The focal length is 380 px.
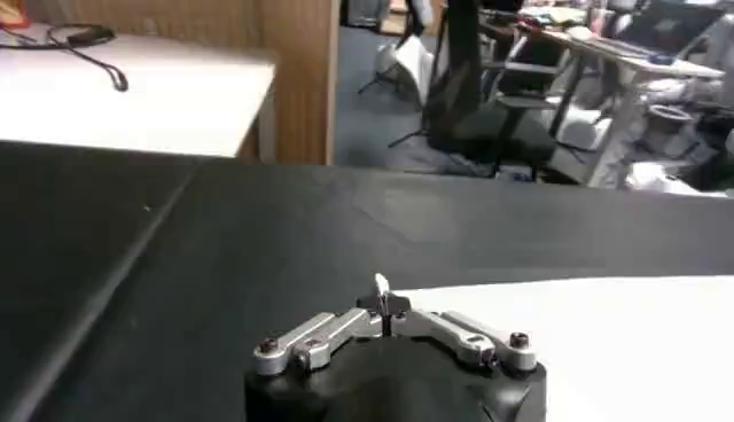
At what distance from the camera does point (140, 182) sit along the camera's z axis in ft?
1.323

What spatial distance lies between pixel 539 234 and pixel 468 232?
0.079 metres

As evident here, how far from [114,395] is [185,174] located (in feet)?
0.844

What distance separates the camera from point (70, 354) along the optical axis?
0.789 ft

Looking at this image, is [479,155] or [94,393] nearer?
[94,393]

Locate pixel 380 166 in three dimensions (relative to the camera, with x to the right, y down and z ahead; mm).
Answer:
(96, -273, 2325)

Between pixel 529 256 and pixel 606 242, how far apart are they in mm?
101

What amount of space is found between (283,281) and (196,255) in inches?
3.22

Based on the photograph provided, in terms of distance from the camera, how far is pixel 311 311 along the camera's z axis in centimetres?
29.1

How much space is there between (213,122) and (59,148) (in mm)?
196

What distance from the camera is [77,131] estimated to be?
0.503 metres

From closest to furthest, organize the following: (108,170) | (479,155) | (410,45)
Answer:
(108,170) < (479,155) < (410,45)

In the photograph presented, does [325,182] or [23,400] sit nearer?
[23,400]

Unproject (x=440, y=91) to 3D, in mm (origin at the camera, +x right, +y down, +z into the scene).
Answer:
(338, -531, 1670)

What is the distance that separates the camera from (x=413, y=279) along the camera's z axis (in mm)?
331

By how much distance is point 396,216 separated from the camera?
0.406 meters

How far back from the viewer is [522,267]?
35.8cm

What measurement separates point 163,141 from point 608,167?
78.18 inches

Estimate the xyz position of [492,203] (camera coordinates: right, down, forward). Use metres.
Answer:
(0.150, -0.009, 0.444)

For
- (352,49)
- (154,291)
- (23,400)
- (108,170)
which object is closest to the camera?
(23,400)

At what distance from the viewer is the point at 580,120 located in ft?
8.486

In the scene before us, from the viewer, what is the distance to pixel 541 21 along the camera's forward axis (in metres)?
1.851

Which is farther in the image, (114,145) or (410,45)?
(410,45)
